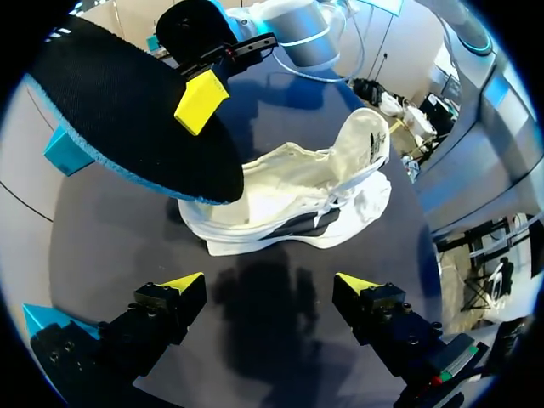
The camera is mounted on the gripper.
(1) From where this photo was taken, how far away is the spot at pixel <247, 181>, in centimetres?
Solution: It's 21.3 cm away.
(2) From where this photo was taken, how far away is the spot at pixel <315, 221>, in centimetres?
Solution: It's 19.5 cm away.
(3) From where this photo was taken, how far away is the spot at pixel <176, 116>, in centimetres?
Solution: It's 7.8 cm away.
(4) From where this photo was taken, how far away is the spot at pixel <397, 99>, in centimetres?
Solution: It's 168.1 cm away.
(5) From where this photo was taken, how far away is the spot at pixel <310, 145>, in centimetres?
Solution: It's 31.9 cm away.
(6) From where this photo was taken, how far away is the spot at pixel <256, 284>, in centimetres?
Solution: It's 22.4 cm away.
